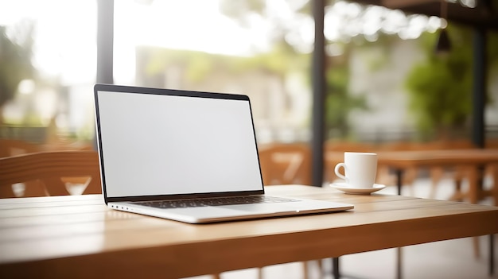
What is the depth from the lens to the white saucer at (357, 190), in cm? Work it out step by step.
Edges: (329, 185), (385, 187)
Actual size across the view ≈ 13.4 cm
Size in pixels = sqrt((385 - 329)^2 + (187 - 185)^2) = 56 px
Focal length ≈ 550 px
Depth = focal length * actual size / size in pixels = 550 * 13.4 / 56 = 131.6 cm
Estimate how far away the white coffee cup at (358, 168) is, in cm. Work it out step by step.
Edges: (334, 169), (377, 169)
Actual size across the view ≈ 10.2 cm
Size in pixels = 377 - 334 = 43 px
Depth = focal length * actual size / size in pixels = 550 * 10.2 / 43 = 130.5 cm
